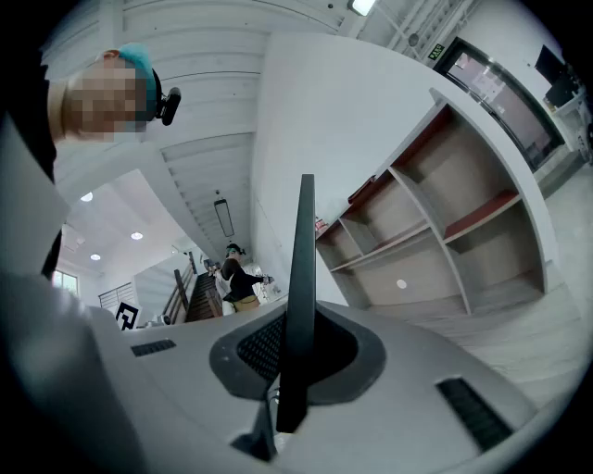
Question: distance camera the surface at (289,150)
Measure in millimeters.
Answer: approximately 975 millimeters

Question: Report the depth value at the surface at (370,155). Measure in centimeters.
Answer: approximately 50.1 centimeters

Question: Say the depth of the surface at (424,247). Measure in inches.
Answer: approximately 16.9 inches

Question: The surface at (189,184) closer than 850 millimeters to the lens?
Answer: no

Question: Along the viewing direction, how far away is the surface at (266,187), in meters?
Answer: approximately 1.649 meters

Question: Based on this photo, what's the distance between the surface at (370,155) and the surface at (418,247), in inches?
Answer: approximately 16.5 inches

